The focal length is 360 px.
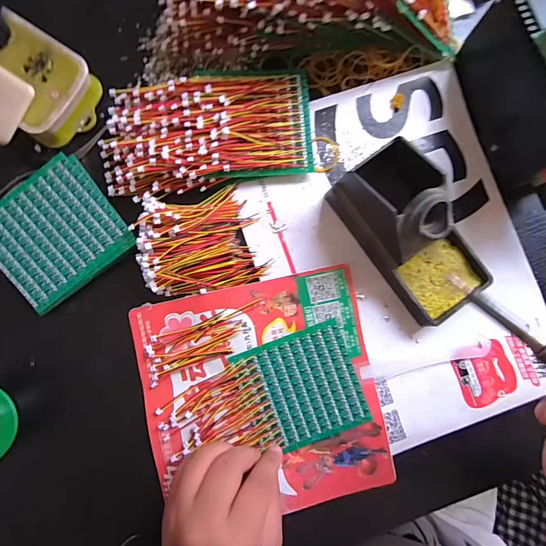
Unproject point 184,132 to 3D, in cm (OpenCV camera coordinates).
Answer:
(-7.2, -11.5, 30.3)

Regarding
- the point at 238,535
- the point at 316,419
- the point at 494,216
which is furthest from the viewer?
the point at 494,216

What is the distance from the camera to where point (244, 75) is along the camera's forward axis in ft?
1.075

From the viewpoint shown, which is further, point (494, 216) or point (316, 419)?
point (494, 216)

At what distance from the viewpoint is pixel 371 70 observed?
33.7cm

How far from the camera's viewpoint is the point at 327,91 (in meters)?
0.343

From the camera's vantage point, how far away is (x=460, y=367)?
32.2 cm

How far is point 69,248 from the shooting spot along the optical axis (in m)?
0.304

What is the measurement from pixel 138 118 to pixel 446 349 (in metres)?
0.333

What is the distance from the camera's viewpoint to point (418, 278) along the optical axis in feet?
1.028

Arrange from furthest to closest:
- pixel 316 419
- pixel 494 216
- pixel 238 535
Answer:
pixel 494 216
pixel 316 419
pixel 238 535

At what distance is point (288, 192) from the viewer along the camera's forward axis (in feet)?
1.091

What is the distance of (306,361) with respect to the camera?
0.310 metres

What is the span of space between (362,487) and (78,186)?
0.353m

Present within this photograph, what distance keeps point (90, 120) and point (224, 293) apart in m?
0.194

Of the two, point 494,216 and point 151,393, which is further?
point 494,216

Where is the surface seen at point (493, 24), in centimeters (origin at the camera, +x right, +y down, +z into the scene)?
(18.3, -20.5, 30.0)

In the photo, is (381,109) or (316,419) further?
(381,109)

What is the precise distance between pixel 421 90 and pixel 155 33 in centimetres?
25.4

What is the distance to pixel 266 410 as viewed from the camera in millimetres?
308

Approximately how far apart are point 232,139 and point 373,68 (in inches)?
5.90

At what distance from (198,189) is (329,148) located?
0.412ft

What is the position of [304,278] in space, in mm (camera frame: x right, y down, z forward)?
(29, 5, 320)
